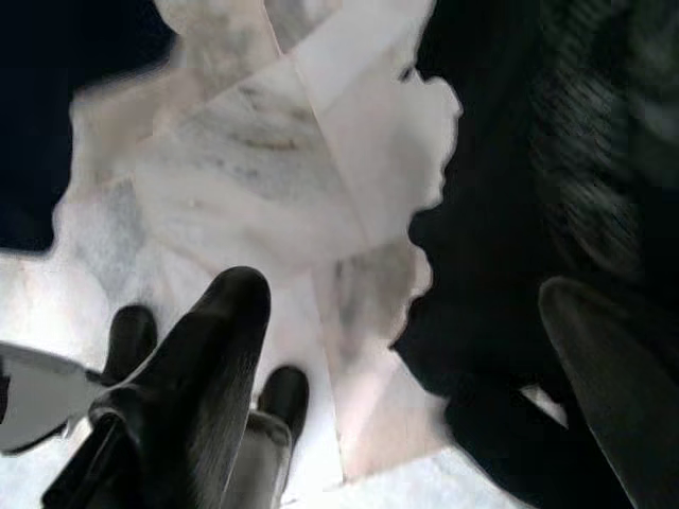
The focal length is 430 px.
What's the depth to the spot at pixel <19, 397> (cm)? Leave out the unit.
38.9
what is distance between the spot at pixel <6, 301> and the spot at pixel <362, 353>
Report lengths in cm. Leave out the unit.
57.0
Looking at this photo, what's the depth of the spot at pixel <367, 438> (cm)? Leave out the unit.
62.4
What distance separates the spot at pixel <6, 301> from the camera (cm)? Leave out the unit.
67.9
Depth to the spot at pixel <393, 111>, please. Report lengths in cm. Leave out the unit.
67.8
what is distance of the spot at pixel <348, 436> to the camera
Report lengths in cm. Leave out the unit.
62.6
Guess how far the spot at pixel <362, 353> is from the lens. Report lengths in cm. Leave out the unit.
63.7
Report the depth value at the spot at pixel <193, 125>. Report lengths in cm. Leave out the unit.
69.4
